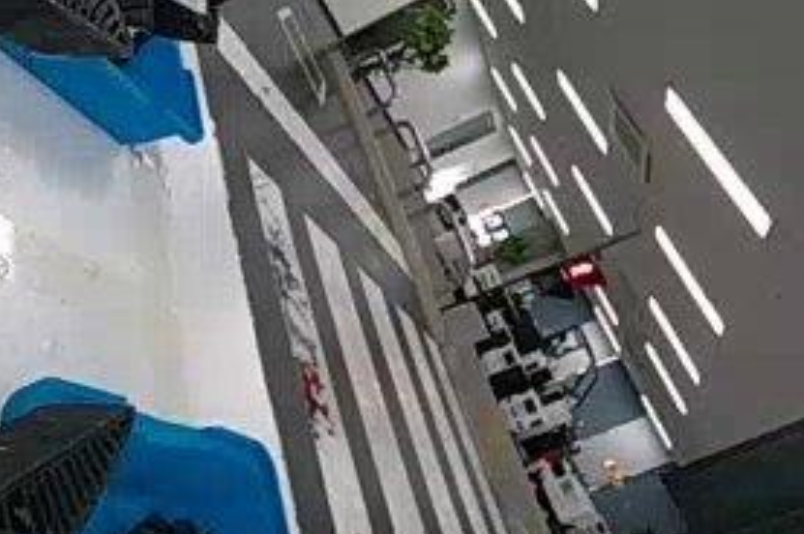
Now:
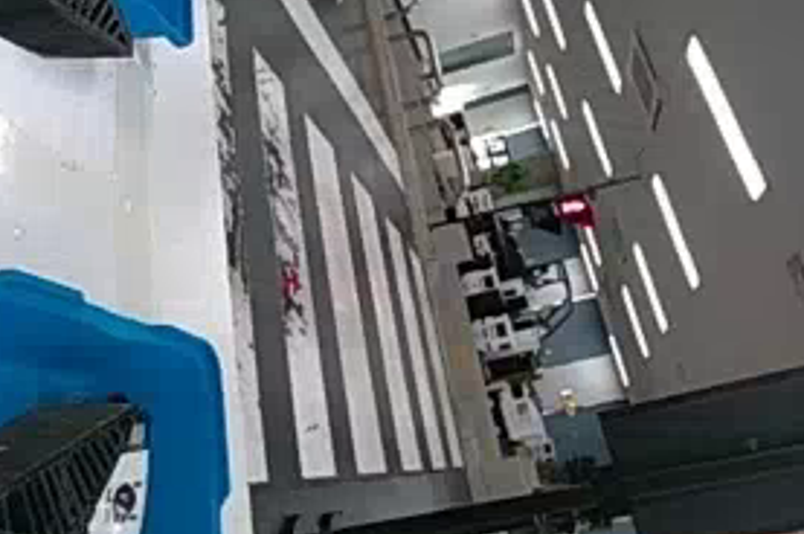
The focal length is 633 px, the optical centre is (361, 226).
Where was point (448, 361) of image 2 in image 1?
[481, 445]
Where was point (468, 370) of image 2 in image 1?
[502, 451]
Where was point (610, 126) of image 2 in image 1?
[603, 186]
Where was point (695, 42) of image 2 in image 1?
[671, 93]
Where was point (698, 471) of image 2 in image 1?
[782, 526]
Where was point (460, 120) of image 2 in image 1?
[454, 201]
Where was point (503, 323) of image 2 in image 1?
[530, 399]
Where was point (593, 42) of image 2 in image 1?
[572, 108]
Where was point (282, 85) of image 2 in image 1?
[279, 188]
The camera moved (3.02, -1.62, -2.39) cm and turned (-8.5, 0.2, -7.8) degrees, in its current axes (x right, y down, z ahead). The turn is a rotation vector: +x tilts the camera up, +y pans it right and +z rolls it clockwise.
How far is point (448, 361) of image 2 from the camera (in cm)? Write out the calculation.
Same point in image 1: (481, 445)
Lens distortion: small
Corrected for the turn = (481, 445) rotated by (8.5, -0.2, 7.8) degrees = (451, 358)
Disparity in x = 451 - 448 = 3 px, too small to triangulate
Depth ≈ 697.0 cm
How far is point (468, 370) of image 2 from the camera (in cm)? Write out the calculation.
Same point in image 1: (502, 451)
Lens distortion: small
Corrected for the turn = (502, 451) rotated by (8.5, -0.2, 7.8) degrees = (470, 366)
Disparity in y = 366 - 370 = -4 px, too small to triangulate
Depth ≈ 727.6 cm
